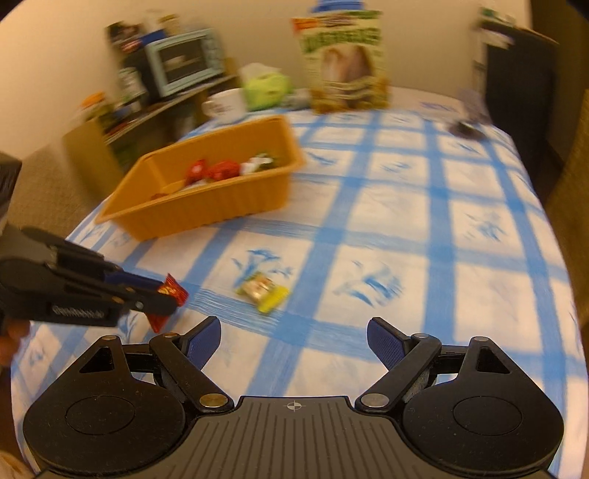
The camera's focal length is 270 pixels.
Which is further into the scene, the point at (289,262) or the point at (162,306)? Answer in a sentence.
The point at (289,262), it's more distant.

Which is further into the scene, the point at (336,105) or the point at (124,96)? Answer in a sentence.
The point at (124,96), it's more distant.

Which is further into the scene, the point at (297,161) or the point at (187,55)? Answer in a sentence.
The point at (187,55), it's more distant.

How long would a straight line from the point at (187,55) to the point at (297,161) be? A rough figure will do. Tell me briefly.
131 centimetres

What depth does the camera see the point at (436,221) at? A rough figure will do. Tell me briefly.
Around 28 centimetres.

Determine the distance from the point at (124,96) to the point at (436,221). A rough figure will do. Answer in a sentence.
It's about 145 centimetres.

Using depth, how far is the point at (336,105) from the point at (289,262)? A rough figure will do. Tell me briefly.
About 47 centimetres, straight-line.

